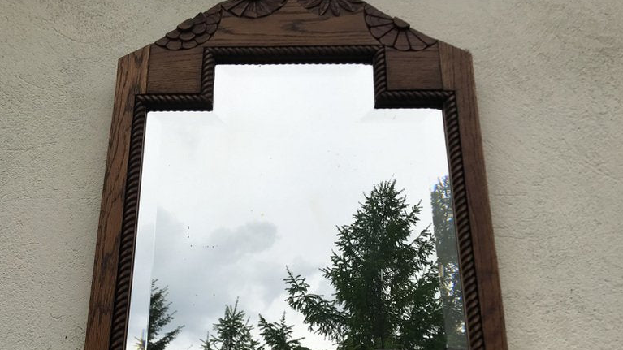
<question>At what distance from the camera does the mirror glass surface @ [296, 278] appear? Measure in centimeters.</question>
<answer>Around 119 centimetres.</answer>
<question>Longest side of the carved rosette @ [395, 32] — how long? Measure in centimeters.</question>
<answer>Around 12 centimetres.</answer>
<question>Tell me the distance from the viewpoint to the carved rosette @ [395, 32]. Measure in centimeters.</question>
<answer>Around 129 centimetres.</answer>
